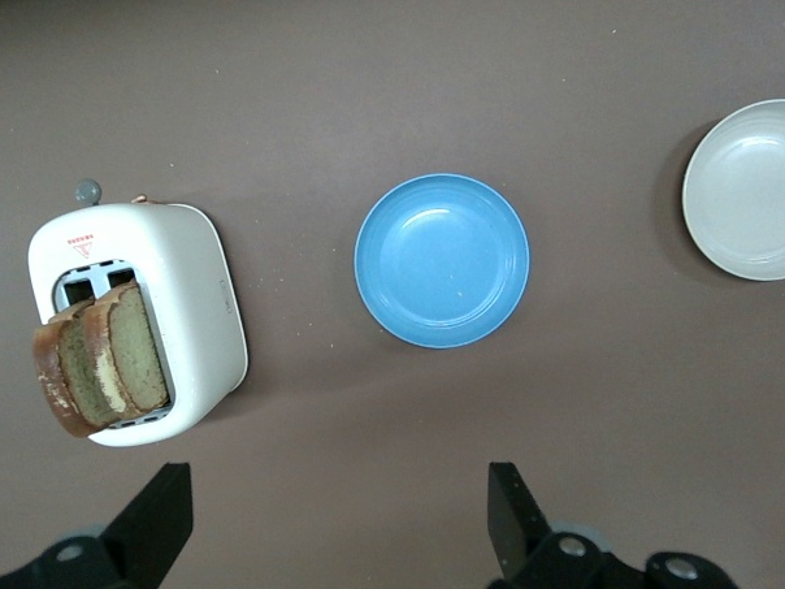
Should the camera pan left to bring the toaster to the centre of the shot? yes
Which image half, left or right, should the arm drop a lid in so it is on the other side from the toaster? right
